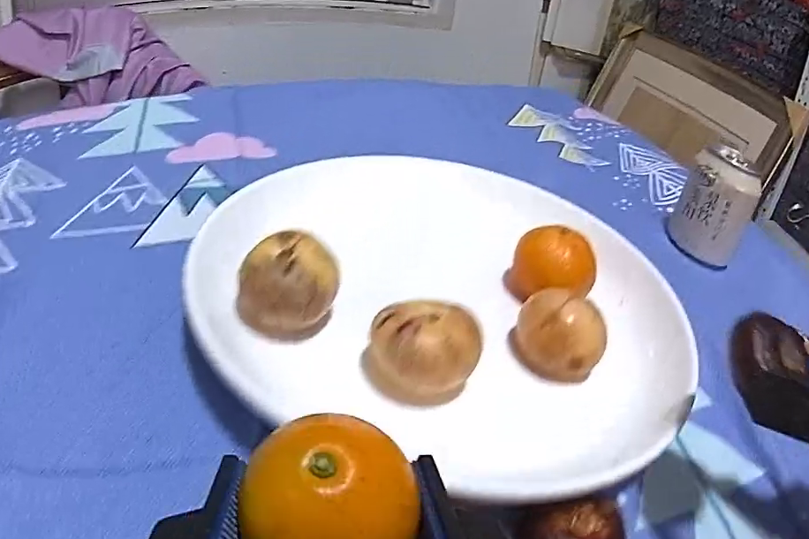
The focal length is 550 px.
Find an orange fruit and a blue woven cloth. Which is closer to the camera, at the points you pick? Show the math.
Orange fruit: at (331, 507), depth ~ 9.5 cm
Blue woven cloth: at (66, 420), depth ~ 21.5 cm
Depths: 9.5 < 21.5
Answer: orange fruit
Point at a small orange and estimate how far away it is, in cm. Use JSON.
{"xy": [552, 256], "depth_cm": 26.2}
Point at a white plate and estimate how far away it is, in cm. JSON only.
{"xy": [410, 228], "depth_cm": 33.1}
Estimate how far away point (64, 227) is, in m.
0.326
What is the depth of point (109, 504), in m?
0.188
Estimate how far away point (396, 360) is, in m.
0.215
